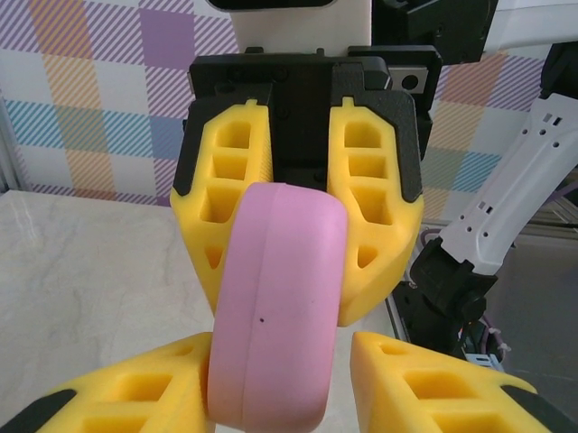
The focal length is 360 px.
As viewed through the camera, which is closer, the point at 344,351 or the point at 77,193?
the point at 344,351

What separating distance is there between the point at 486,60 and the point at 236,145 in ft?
2.147

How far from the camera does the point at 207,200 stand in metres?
0.100

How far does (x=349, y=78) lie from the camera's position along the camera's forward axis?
0.379 ft

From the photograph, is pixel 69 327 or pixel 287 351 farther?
pixel 69 327

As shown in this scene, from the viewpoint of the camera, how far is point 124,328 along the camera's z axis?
1.503 ft

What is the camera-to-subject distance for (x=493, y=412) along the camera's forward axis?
55 mm

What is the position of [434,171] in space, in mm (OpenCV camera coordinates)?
(307, -93, 718)

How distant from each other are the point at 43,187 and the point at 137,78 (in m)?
0.334

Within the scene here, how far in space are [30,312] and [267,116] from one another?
1.657 feet

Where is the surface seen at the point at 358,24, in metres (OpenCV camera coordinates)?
(0.028, -0.072, 0.131)

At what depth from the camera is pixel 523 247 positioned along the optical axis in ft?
2.383

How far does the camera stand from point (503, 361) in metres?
0.487

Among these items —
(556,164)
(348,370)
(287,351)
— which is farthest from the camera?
(348,370)

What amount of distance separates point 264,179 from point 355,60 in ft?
0.178

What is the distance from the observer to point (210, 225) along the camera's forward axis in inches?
3.71

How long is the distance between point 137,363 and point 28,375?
439 mm

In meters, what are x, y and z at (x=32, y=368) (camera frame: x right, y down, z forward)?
(-0.287, 0.172, 0.401)

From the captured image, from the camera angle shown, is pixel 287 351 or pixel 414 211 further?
pixel 414 211

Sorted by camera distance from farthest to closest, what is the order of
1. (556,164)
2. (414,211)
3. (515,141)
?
1. (515,141)
2. (556,164)
3. (414,211)

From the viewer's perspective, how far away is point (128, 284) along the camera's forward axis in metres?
0.522

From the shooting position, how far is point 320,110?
0.133 meters
